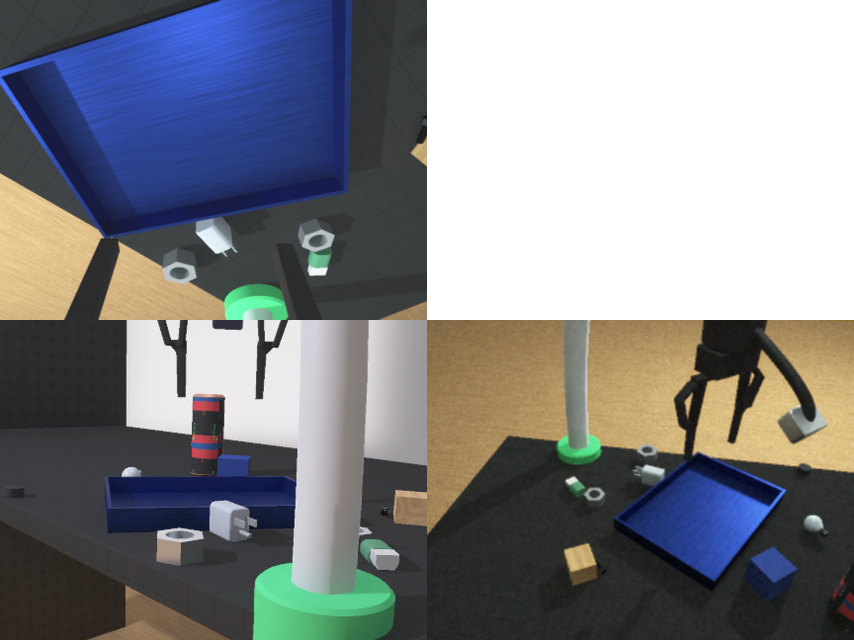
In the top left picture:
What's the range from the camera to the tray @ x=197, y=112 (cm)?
Around 24.2 cm

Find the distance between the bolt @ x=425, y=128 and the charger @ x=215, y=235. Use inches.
Around 8.4 in

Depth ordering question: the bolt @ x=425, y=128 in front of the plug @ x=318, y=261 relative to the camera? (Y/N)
Y

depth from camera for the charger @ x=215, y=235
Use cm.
Around 28.5 cm

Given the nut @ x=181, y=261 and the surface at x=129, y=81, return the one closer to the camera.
The surface at x=129, y=81

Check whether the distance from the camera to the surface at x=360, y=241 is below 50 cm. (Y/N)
Y

